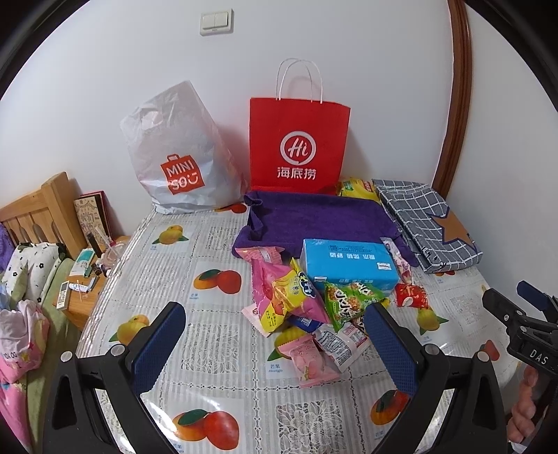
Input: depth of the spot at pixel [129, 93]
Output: approximately 40 centimeters
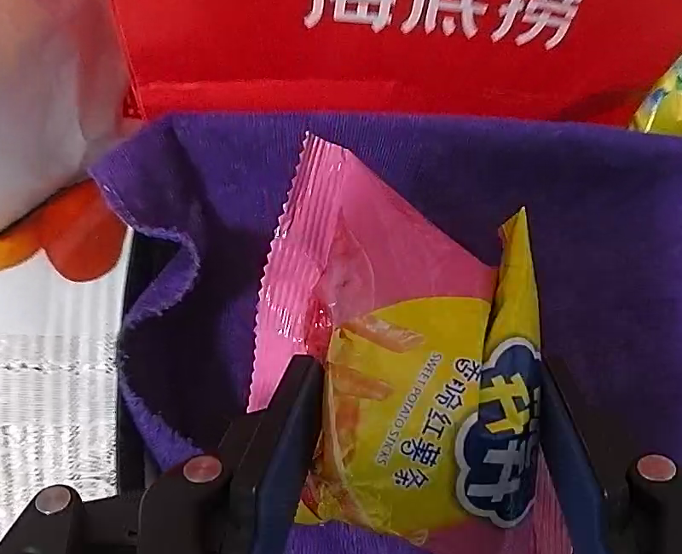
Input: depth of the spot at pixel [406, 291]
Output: approximately 11 centimeters
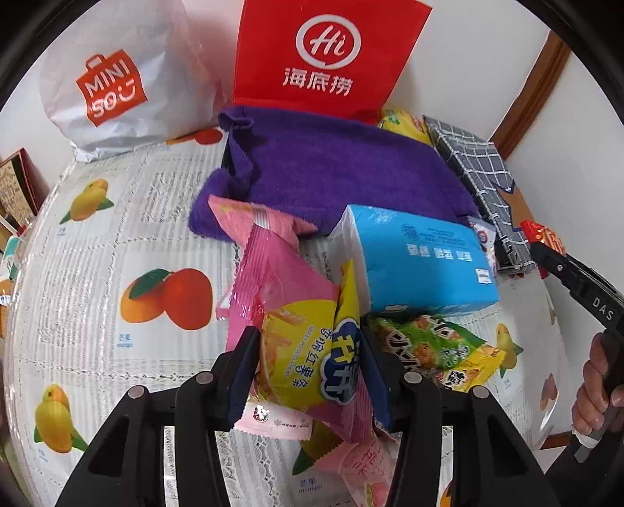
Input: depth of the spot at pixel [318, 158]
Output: approximately 29 centimeters
